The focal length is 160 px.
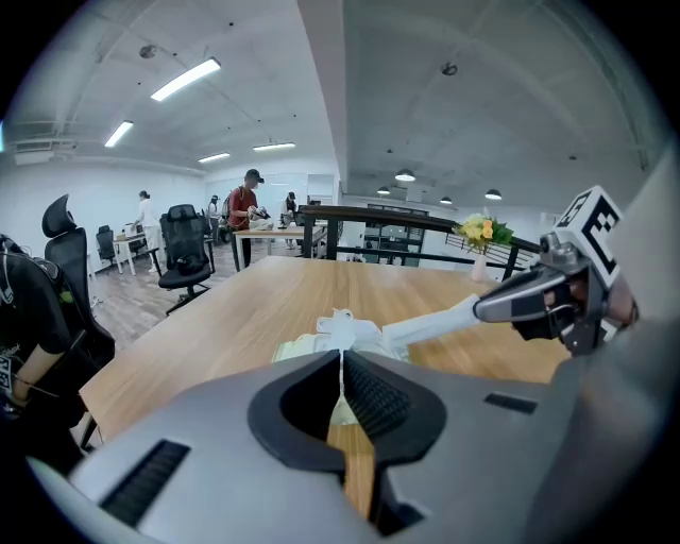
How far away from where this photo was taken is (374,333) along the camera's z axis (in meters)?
0.212

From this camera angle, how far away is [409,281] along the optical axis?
0.566 m

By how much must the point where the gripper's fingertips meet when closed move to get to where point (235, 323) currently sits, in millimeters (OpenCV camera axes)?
(-217, 50, 171)

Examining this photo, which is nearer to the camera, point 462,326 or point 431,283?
point 462,326

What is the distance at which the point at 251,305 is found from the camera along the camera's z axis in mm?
349

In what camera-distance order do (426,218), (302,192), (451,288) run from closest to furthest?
(451,288), (426,218), (302,192)

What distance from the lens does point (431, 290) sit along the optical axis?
0.499 metres

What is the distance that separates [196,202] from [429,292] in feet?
22.457

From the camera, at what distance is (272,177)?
4.664 metres

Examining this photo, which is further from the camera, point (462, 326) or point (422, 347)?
point (422, 347)

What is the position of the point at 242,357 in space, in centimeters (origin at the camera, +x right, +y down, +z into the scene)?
(-15.1, 13.3, 21.0)

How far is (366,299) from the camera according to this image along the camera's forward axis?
0.422 meters

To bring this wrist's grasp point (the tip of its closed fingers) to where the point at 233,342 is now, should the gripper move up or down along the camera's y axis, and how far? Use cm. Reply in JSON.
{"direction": "down", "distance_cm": 6.9}

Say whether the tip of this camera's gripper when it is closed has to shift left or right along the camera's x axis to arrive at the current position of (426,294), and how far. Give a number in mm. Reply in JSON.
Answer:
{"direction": "right", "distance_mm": 263}

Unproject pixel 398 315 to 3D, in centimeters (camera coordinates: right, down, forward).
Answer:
(13.8, 10.1, 35.7)

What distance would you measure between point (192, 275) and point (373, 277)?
164.1cm

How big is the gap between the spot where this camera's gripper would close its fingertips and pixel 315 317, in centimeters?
23.3

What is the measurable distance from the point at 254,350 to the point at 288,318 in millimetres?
101

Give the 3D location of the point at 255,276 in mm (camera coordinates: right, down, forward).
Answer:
(-286, 17, 509)

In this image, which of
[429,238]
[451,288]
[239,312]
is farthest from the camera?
[429,238]

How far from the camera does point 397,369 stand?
0.072 m

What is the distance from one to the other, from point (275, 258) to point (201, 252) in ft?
4.617

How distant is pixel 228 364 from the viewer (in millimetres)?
191

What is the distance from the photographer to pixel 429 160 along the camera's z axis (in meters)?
4.208

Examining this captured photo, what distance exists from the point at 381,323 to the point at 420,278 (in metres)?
0.371

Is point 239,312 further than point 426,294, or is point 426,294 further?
point 426,294

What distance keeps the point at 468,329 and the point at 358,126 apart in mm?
4525
